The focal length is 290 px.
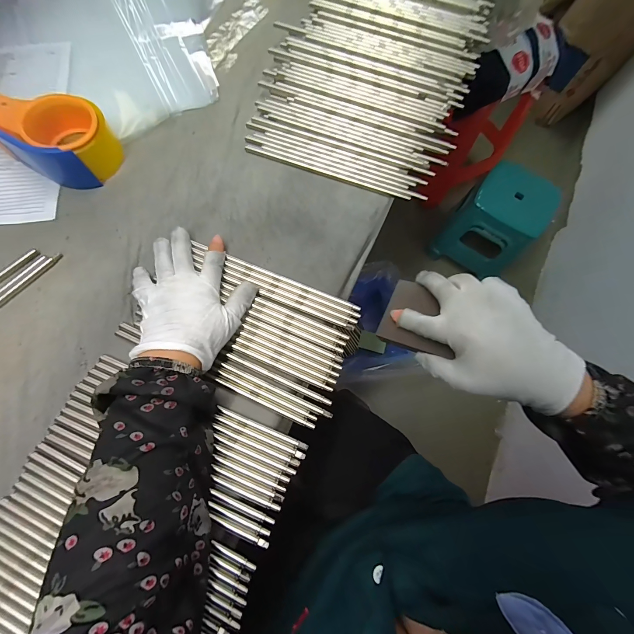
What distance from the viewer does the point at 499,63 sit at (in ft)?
2.85

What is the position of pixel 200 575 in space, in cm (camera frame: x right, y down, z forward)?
(-8.9, 19.7, 22.5)

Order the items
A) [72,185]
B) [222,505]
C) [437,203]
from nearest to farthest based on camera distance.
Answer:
[222,505] → [72,185] → [437,203]

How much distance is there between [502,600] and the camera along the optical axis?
15.9 centimetres

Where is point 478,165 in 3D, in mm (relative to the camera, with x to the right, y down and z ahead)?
(749, -699, 1362)

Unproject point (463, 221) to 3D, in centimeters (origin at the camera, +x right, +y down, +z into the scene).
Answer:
(50.7, -32.9, 101.9)

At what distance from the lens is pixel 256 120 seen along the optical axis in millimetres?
405

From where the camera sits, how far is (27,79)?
395 mm

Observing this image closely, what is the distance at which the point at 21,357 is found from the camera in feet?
0.99

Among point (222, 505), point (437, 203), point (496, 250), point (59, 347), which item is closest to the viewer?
point (222, 505)

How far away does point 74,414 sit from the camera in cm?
28.5

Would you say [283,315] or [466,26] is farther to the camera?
[466,26]

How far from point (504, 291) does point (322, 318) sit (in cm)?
17.2

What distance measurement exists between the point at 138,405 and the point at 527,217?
3.798 ft

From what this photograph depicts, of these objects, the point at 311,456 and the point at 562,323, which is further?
the point at 562,323

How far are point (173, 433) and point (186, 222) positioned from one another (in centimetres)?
25.1

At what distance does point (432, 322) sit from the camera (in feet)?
0.88

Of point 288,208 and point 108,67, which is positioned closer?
point 288,208

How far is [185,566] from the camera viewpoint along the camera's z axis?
0.685 ft

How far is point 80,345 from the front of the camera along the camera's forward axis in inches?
12.07

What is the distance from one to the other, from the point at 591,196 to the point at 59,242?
1.64 m

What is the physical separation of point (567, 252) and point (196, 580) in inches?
60.44

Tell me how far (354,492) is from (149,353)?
0.33m
